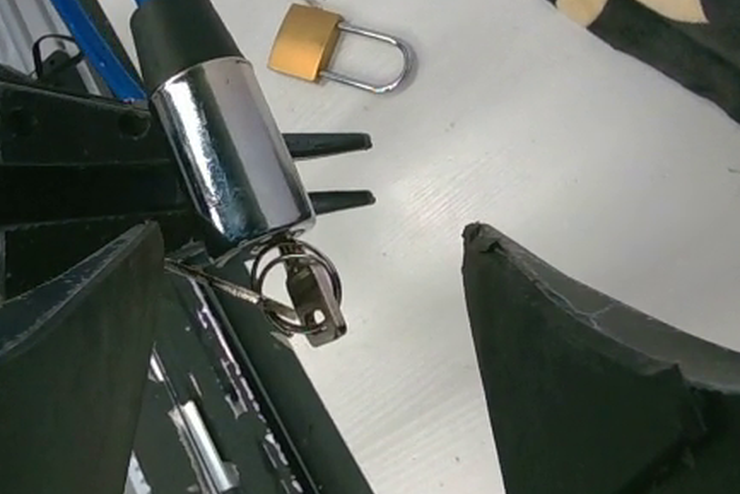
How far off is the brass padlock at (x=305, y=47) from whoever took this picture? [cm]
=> Approx. 52.0 centimeters.
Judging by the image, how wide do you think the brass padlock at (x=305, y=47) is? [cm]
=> Approx. 4.7 centimeters.
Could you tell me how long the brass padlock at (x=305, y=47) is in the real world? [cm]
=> Approx. 11.0 centimeters.
